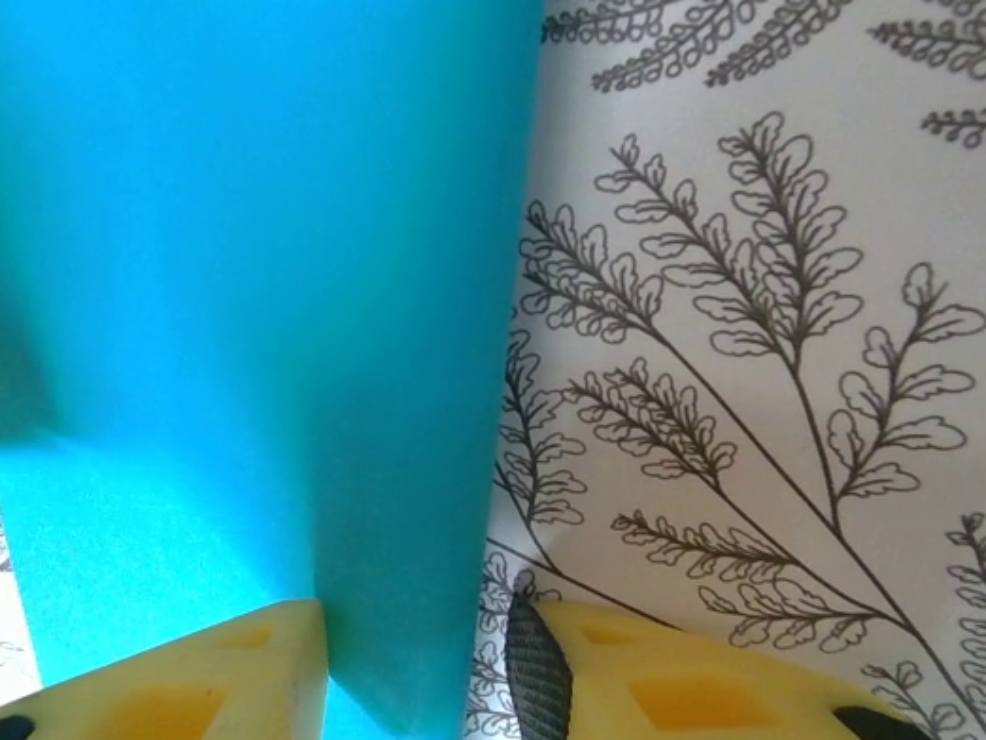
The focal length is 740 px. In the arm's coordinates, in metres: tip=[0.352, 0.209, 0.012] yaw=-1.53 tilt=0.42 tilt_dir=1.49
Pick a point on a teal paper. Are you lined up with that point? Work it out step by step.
Teal paper: at (218, 127)
Where the gripper would land: (430, 625)
Error right in the image: about -0.026 m
Error up in the image: about 0.061 m
Image right, in the arm's axes = (cos(yaw), sin(yaw)) = (cos(-1.53), sin(-1.53)) = (0.041, -0.999)
Image up, in the arm's axes = (-sin(yaw), cos(yaw)) = (0.999, 0.041)
Move = error right * image right + error up * image up = -0.026 * (0.041, -0.999) + 0.061 * (0.999, 0.041) = (0.060, 0.028) m
Goal = tip + move = (0.352, 0.209) + (0.060, 0.028) = (0.412, 0.237) m
Length of the move = sqrt(0.060^2 + 0.028^2) = 0.066 m
Lined up (within 0.02 m)? 0.066 >= 0.02, so no
